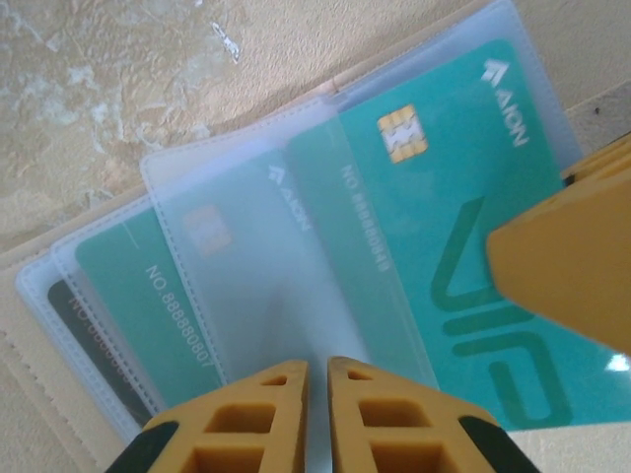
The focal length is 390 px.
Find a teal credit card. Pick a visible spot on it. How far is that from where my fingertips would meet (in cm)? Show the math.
Where the fingertips would meet: at (314, 374), depth ~ 9.4 cm
Teal credit card: at (444, 157), depth ~ 9.5 cm
Forward = object depth - fingertip depth = 9.5 - 9.4 = 0.1 cm
Right of the fingertips ~ 3.2 cm
Down from the fingertips ~ -5.3 cm
Total distance = sqrt(forward**2 + right**2 + down**2) = sqrt(0.1**2 + 3.2**2 + (-5.3)**2) = 6.2 cm
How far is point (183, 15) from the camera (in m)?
0.101
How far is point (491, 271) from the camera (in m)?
0.096
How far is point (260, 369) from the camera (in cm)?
9.6
